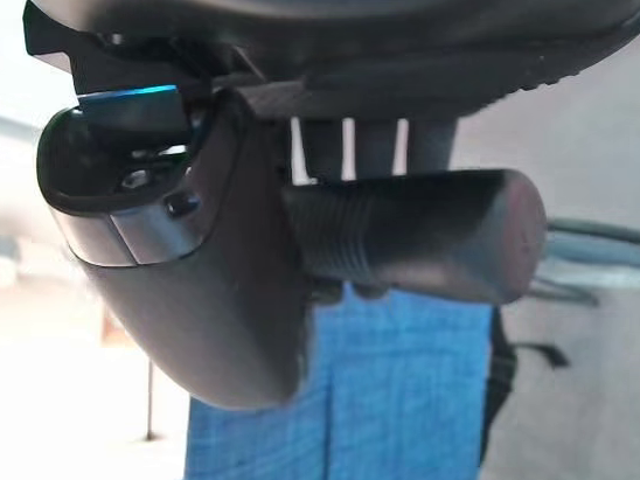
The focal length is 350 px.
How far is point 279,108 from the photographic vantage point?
0.079m

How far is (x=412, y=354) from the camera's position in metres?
0.238

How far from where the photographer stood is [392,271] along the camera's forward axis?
85 mm

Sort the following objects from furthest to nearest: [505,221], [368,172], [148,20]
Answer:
[368,172] → [505,221] → [148,20]

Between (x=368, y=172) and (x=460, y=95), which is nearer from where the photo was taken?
(x=460, y=95)

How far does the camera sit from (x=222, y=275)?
6.5 cm

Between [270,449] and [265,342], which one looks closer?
[265,342]

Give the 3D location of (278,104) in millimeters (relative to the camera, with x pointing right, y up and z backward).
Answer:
(-9, 30, -77)

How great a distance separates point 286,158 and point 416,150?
44mm

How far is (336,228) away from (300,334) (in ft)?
0.097

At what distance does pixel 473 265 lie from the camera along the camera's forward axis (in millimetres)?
77

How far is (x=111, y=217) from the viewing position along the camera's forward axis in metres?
0.055

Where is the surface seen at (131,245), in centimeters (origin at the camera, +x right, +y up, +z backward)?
(-3.1, -0.1, -5.8)

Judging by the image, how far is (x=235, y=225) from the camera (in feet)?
0.211

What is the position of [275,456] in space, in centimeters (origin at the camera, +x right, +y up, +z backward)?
(-2.1, -10.3, -16.9)

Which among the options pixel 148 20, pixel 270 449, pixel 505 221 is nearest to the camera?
pixel 148 20

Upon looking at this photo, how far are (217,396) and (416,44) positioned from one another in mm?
86

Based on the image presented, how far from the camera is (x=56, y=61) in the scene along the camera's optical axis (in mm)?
62

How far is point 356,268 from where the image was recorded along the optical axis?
0.290 ft

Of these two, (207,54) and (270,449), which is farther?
(270,449)

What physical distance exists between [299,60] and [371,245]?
45mm

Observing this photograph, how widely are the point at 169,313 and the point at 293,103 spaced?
5.0cm

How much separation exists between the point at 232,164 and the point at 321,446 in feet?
0.555
